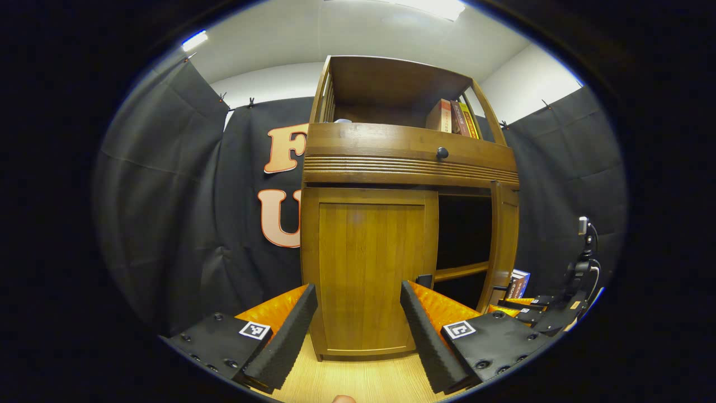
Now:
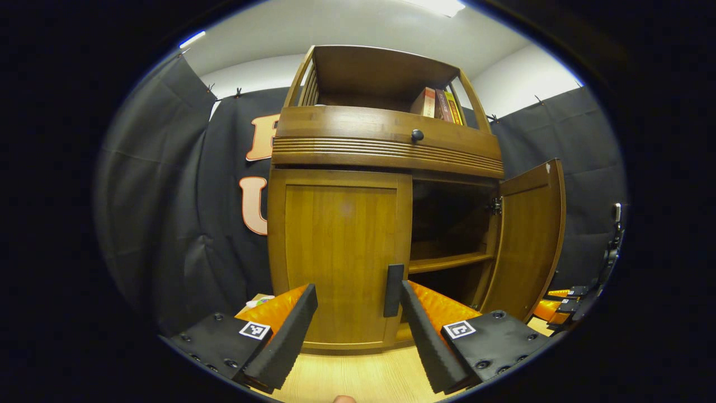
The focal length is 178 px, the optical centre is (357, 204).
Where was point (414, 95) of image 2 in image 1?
[429, 106]
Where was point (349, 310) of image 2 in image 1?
[378, 319]
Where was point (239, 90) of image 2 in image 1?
[252, 100]
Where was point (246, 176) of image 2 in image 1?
[265, 189]
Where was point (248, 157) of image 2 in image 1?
[266, 169]
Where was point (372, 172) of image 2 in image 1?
[401, 189]
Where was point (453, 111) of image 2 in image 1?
[468, 122]
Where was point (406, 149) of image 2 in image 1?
[432, 167]
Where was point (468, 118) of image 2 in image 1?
[483, 129]
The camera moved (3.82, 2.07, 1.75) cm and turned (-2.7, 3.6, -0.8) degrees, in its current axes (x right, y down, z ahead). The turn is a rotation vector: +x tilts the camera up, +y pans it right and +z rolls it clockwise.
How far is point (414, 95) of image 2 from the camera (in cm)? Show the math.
In image 1: (429, 106)
Lens distortion: too large to triangulate
Depth by eye: about 69.1 cm
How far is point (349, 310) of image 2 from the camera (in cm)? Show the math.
In image 1: (378, 319)
Lens distortion: too large to triangulate
Depth by eye: about 32.3 cm
